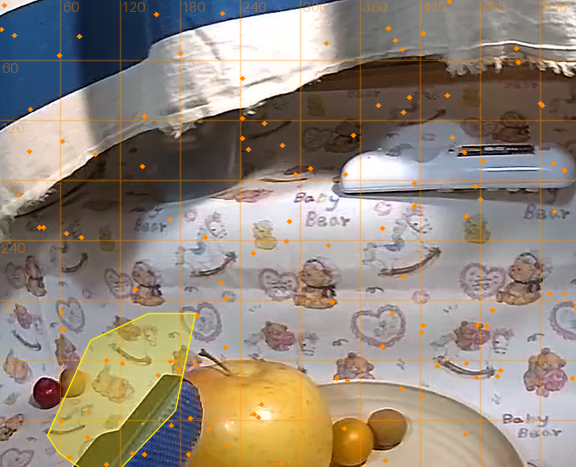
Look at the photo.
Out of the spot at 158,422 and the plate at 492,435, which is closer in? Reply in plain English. The spot at 158,422 is closest.
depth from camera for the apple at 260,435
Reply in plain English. Roughly 0.220 meters.
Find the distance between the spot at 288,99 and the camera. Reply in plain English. 0.433 meters.
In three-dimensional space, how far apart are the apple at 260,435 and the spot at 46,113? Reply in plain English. That's roughly 0.218 meters.
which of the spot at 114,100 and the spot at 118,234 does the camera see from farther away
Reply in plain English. The spot at 118,234 is farther.
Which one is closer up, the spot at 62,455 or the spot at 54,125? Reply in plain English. It looks like the spot at 54,125 is nearer.
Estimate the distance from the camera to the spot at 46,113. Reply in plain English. Estimated at 0.273 meters.
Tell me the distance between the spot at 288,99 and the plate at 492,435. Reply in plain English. The distance is about 0.319 meters.
